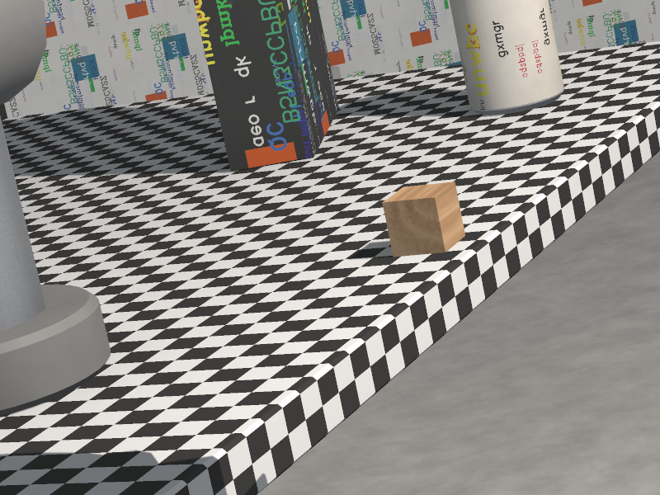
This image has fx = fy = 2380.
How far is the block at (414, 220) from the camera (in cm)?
133.3
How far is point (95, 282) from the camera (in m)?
1.382
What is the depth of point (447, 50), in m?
4.708
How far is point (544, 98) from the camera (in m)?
1.615
